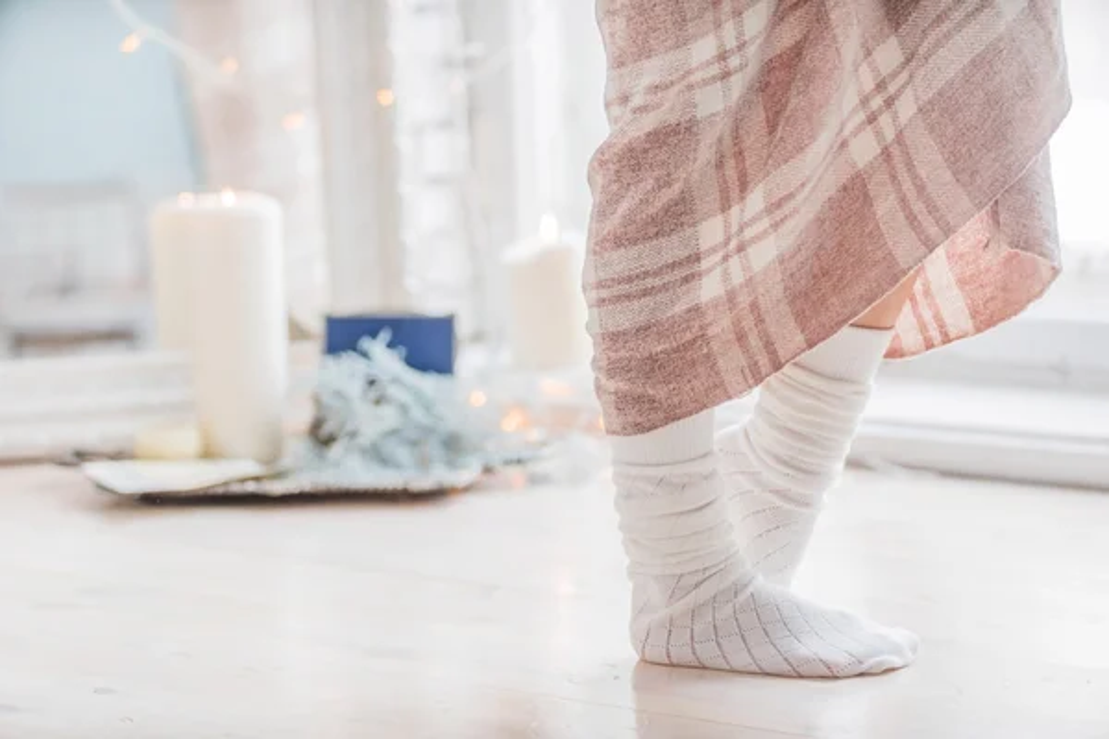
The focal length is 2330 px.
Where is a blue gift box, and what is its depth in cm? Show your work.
Location: (403, 335)
Edges: (326, 327), (453, 346)
Apparent size = sqrt((453 - 326)^2 + (346 - 327)^2) = 128 px
Actual size: about 13.2 cm
Depth = focal length * actual size / apparent size = 2330 * 13.2 / 128 = 240.3 cm
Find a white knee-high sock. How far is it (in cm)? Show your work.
Location: (719, 579)
Edges: (616, 472), (853, 675)
Apparent size = sqrt((853 - 616)^2 + (675 - 472)^2) = 312 px
Actual size: about 24.0 cm
Depth = focal length * actual size / apparent size = 2330 * 24.0 / 312 = 179.2 cm
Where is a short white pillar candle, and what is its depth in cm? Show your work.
Location: (546, 302)
Edges: (544, 217), (548, 368)
Apparent size = sqrt((548 - 544)^2 + (368 - 217)^2) = 151 px
Actual size: about 16.1 cm
Depth = focal length * actual size / apparent size = 2330 * 16.1 / 151 = 248.4 cm
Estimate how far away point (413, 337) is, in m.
2.381
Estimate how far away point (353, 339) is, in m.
2.386
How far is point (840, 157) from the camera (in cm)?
172.2
